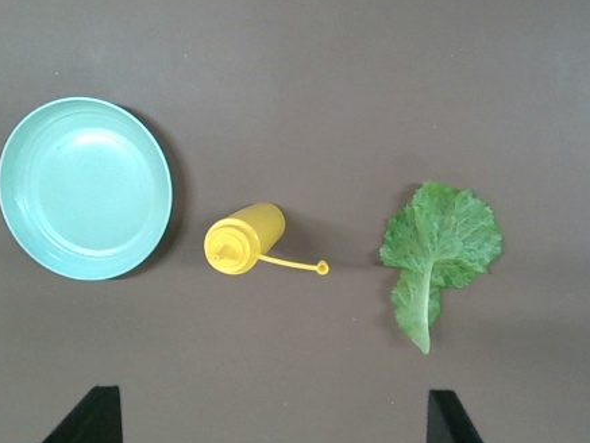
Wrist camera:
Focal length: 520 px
Which side should I shove the lettuce leaf from, left or right, so it slides out of the frame across the closer side edge?
left

If a grasp were aimed at the exact centre of this view, on which side of the lettuce leaf would the gripper close, right or left?
left

